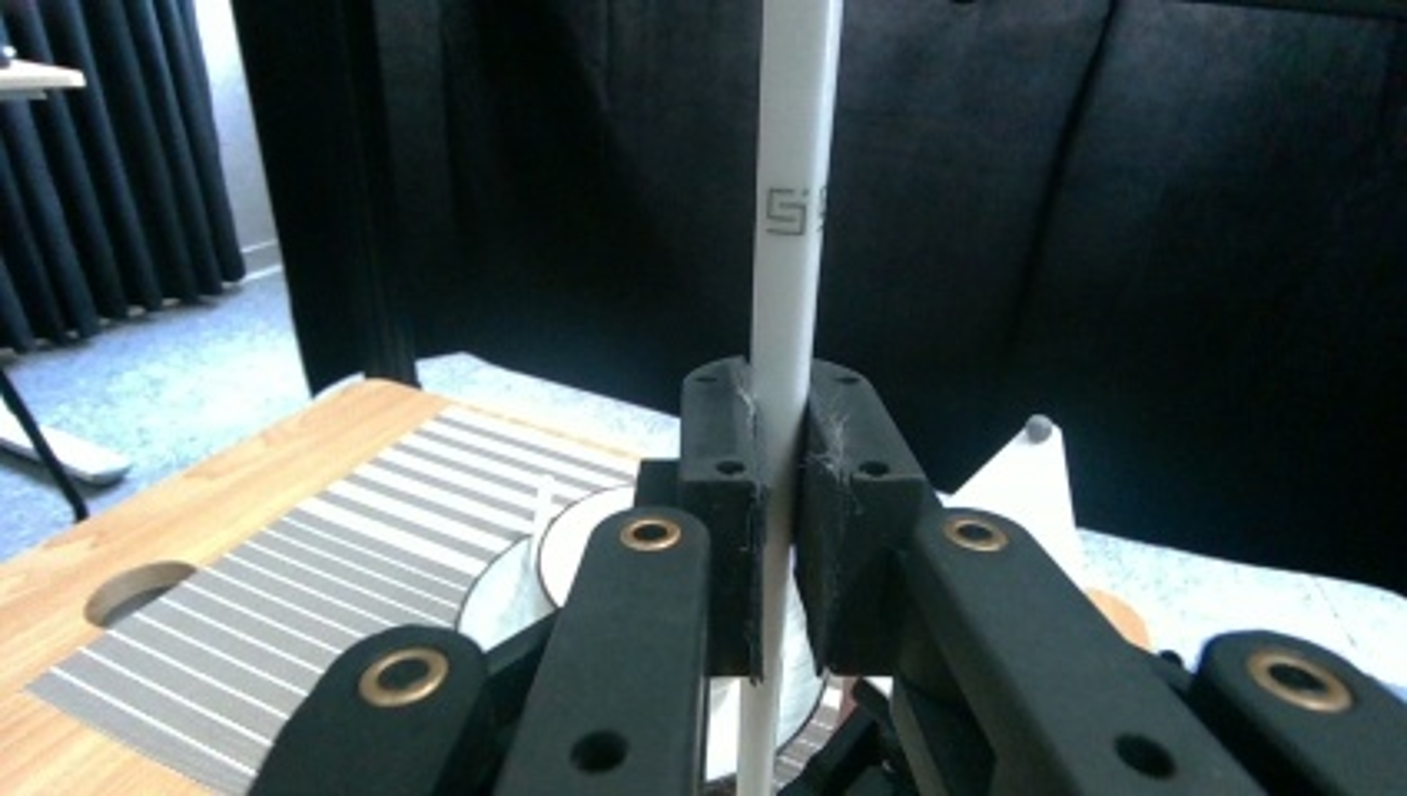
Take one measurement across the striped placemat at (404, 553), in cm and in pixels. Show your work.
Physical size ≈ 29.6 cm
Endpoints: (130, 741), (568, 442)
Size in the image = sqrt((568 - 130)^2 + (741 - 442)^2) = 530 px
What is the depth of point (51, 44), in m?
1.680
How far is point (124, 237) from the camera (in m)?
1.919
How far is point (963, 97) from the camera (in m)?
1.054
